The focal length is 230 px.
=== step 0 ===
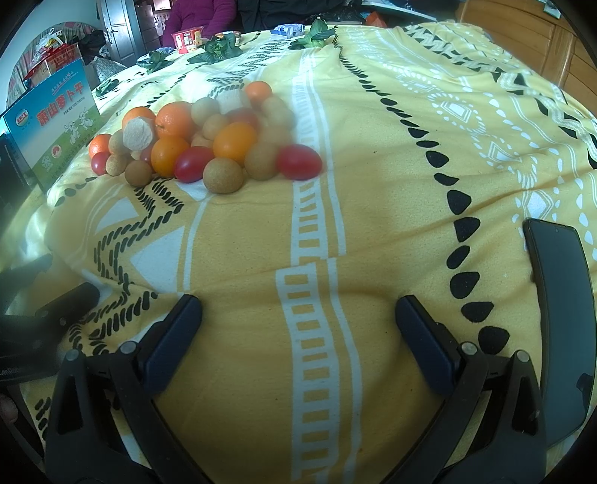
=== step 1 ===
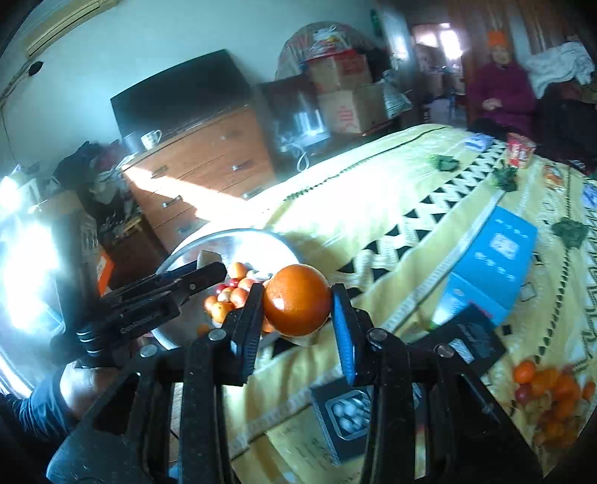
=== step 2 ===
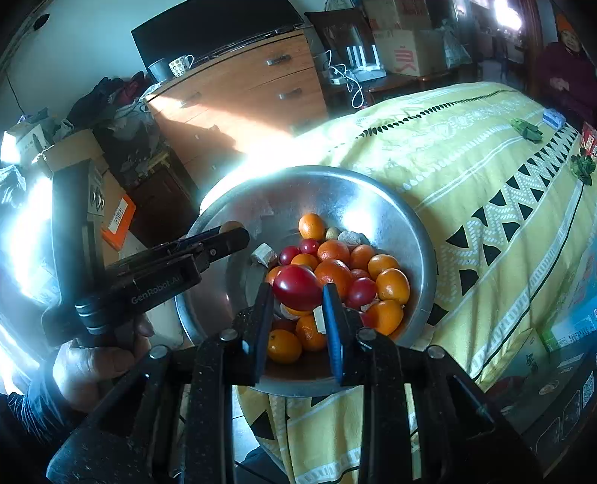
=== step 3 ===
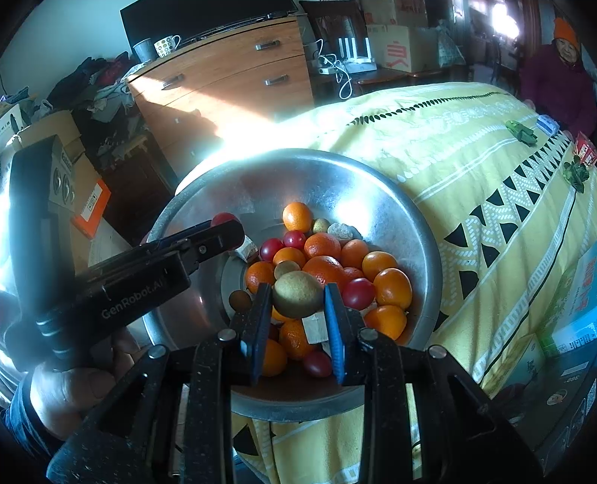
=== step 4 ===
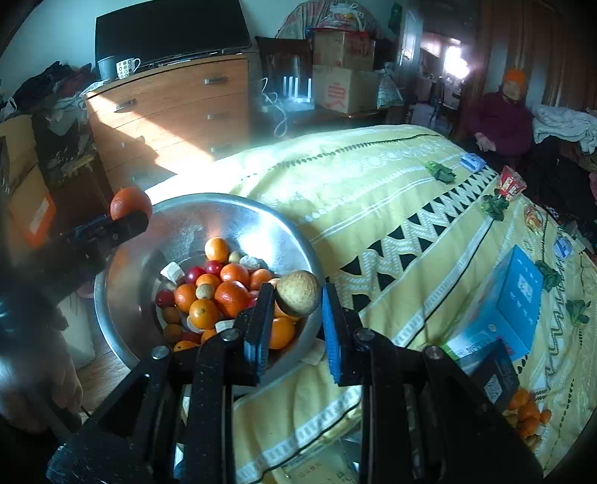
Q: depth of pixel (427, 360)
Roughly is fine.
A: The camera's distance to pixel (427, 360) comes out to 6 cm.
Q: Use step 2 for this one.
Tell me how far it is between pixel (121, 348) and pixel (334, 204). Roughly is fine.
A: The segment joining pixel (121, 348) and pixel (334, 204) has a length of 29 cm.
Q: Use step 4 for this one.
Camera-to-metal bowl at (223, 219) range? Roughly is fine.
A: The z-distance from the camera to the metal bowl at (223, 219) is 34 cm.
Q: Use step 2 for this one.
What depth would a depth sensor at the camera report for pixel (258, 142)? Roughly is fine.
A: The camera depth at pixel (258, 142) is 102 cm.
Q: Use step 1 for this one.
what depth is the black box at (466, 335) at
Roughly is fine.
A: The depth of the black box at (466, 335) is 16 cm.
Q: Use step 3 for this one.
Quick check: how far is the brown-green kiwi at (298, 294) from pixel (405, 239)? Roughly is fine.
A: The actual distance between the brown-green kiwi at (298, 294) and pixel (405, 239) is close to 16 cm.
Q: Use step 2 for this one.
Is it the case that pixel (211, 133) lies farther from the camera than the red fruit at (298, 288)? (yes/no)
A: yes
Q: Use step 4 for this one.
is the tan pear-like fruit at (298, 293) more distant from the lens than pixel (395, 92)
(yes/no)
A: no
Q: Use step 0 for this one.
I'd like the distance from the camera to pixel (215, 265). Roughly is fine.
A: The camera sees pixel (215, 265) at a depth of 11 cm.
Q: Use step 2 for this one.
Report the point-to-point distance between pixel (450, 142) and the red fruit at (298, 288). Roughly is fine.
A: Between pixel (450, 142) and the red fruit at (298, 288), the distance is 49 cm.
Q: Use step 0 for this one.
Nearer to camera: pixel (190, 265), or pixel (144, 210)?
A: Depth-wise, of pixel (190, 265) and pixel (144, 210), the nearer is pixel (190, 265).
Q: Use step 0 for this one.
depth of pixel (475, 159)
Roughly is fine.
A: Seen from the camera, pixel (475, 159) lies at a depth of 12 cm.
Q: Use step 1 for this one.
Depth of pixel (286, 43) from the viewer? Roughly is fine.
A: The camera is separated from pixel (286, 43) by 127 cm.
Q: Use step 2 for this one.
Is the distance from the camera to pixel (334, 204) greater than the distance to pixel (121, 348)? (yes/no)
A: yes
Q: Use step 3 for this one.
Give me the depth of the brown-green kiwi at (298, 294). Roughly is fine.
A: Seen from the camera, the brown-green kiwi at (298, 294) lies at a depth of 10 cm.
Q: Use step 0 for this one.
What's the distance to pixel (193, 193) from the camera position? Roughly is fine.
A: The z-distance from the camera to pixel (193, 193) is 14 cm.
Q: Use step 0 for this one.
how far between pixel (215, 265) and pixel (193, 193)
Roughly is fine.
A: A straight line from pixel (215, 265) to pixel (193, 193) would be 6 cm long.
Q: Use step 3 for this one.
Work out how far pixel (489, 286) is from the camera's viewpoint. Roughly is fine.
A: The range from the camera to pixel (489, 286) is 20 cm.
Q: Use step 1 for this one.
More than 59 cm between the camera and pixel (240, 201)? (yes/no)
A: yes
